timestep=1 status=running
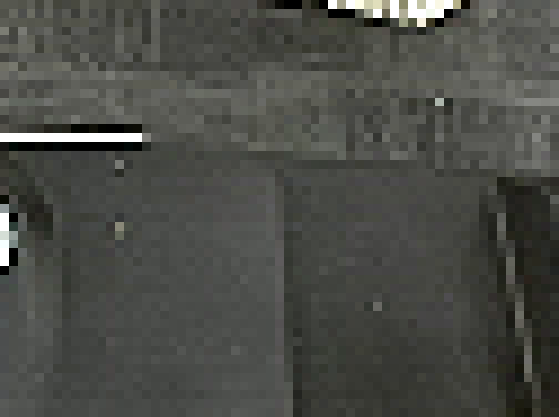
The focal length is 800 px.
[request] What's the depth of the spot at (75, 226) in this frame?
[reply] 39.5cm, roughly.
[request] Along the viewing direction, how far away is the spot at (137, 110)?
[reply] About 69.8cm.
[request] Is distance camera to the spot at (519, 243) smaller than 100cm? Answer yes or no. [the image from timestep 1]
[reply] yes
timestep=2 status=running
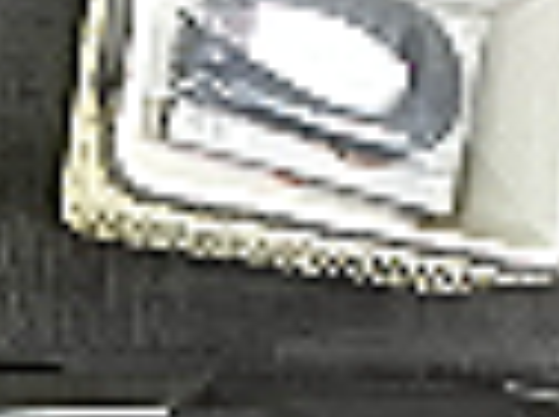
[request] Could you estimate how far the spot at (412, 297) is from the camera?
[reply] Maybe 77.7cm.
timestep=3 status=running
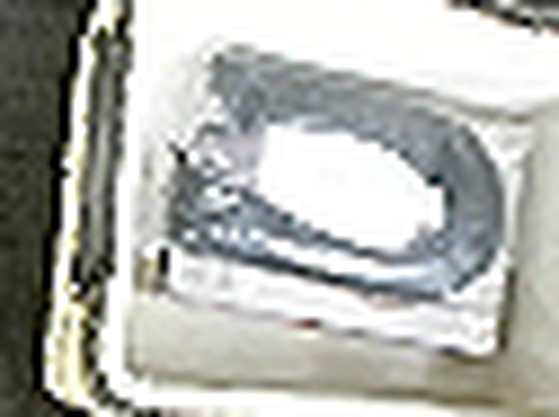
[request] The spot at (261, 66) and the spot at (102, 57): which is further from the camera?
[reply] That's the spot at (261, 66).
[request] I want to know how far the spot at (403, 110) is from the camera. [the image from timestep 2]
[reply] Approximately 71.1cm.
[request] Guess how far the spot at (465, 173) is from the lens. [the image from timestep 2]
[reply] Roughly 75.4cm.
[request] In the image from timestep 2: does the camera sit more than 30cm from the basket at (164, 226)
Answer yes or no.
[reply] yes
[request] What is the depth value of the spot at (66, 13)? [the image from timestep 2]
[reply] About 69.6cm from the camera.
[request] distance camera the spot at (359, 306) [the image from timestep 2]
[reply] The spot at (359, 306) sits about 75.2cm away.
